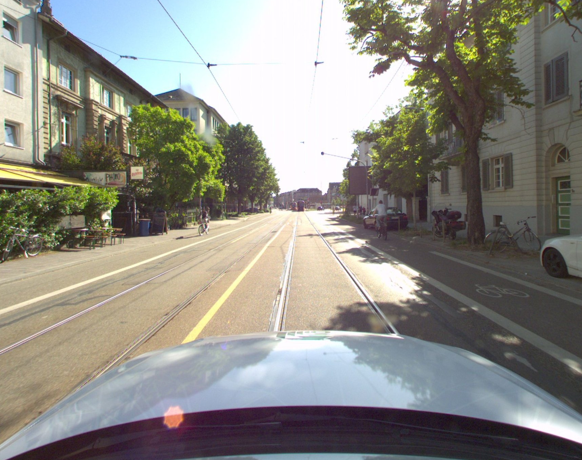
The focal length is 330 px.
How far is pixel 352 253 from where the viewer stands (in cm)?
1025

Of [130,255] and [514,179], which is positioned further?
[514,179]

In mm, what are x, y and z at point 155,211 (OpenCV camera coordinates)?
(-8859, -1243, 21686)

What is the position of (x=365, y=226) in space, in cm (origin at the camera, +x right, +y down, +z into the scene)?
(531, -25, 2355)

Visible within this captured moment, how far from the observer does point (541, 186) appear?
1358cm

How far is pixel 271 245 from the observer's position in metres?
12.9

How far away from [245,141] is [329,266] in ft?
149

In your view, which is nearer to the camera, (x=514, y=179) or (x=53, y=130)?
(x=514, y=179)

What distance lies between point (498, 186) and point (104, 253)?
18.5 meters

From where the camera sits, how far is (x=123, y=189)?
1863 centimetres

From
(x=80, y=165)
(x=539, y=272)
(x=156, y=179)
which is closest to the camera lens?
(x=539, y=272)

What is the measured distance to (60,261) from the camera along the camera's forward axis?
11207mm

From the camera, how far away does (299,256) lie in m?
10.2

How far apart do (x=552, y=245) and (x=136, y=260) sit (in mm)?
10947

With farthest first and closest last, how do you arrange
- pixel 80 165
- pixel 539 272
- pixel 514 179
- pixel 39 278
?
pixel 80 165
pixel 514 179
pixel 39 278
pixel 539 272

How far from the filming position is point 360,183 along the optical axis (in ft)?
117

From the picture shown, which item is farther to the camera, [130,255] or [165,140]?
[165,140]

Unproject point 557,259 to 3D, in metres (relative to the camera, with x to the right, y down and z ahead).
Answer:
(5.50, 0.59, 6.73)

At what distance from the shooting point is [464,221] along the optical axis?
1309 cm

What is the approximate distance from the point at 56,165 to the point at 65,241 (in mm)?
9271

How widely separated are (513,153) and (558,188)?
2571 millimetres

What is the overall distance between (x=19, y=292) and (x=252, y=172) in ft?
160

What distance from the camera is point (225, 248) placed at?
1264 cm
